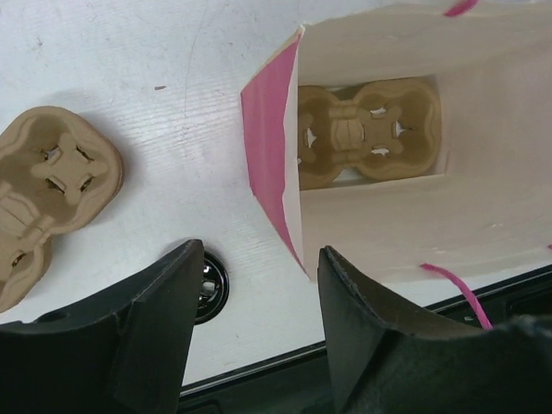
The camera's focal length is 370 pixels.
100 cm: is the brown cup carrier located at 366,131 farther than that from the camera? Return a boolean.
False
In three-dimensional space, how far apart are pixel 237,284 and the brown cup carrier located at 366,131 in cm? Digits only.
23.7
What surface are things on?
A white tabletop
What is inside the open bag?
A brown molded cup carrier
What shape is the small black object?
Round
what is distance of pixel 101,65 to the camera
In cm, please. Digits only.
38.3
How far into the scene is pixel 237,291, counting from the camera in cm? Digits only.
44.2
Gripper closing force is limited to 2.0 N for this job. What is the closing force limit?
The closing force limit is 2.0 N.
